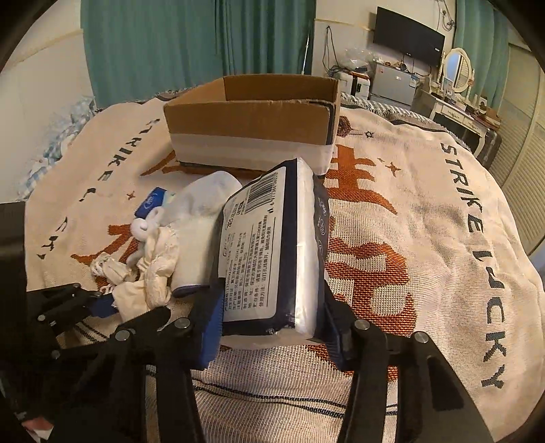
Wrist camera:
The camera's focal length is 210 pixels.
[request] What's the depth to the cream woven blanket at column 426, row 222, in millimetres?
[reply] Around 234 mm.
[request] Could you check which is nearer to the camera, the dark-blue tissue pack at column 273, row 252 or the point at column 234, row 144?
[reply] I'd say the dark-blue tissue pack at column 273, row 252.
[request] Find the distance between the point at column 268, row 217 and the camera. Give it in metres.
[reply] The depth is 0.117 m.
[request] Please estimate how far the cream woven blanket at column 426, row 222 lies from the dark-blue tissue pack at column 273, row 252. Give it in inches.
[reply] ~9.9 in
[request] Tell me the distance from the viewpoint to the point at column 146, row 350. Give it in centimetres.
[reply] Roughly 6.0 cm from the viewpoint.
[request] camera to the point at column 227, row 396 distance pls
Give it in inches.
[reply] Roughly 4.9 in from the viewpoint.
